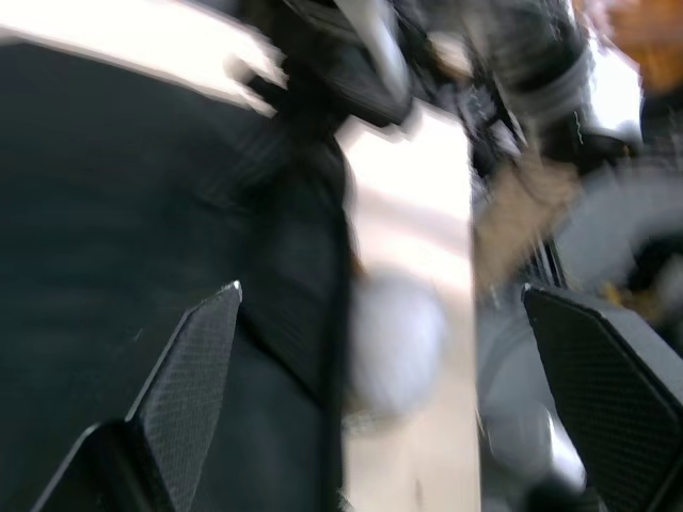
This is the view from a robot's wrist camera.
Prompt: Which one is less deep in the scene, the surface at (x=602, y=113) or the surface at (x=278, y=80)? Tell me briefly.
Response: It's the surface at (x=278, y=80).

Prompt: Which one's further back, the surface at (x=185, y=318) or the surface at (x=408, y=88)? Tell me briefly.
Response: The surface at (x=408, y=88) is further.

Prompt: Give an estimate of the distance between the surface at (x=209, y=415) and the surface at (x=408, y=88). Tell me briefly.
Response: Just about 189 millimetres.

